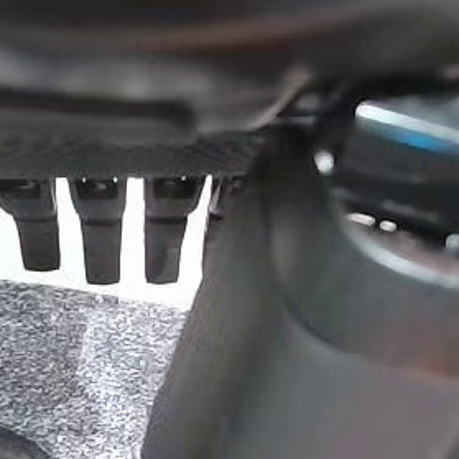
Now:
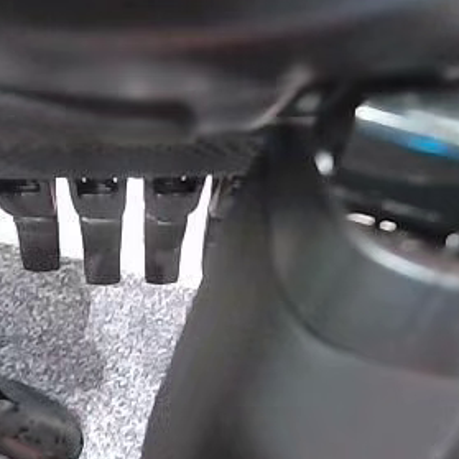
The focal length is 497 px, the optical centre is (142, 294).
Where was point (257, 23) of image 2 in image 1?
on the gripper
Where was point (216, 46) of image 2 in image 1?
on the gripper
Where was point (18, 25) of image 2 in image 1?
on the gripper
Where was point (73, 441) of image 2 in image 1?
out of view
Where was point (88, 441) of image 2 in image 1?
out of view
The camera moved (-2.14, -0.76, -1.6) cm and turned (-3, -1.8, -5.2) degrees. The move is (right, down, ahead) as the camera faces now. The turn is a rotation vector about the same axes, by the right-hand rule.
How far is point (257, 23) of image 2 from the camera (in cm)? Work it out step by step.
In image 1: it moves with the camera, so can't triangulate
Depth ≈ 4.6 cm
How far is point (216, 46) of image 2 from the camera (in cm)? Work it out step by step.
In image 1: it moves with the camera, so can't triangulate
Depth ≈ 4.8 cm
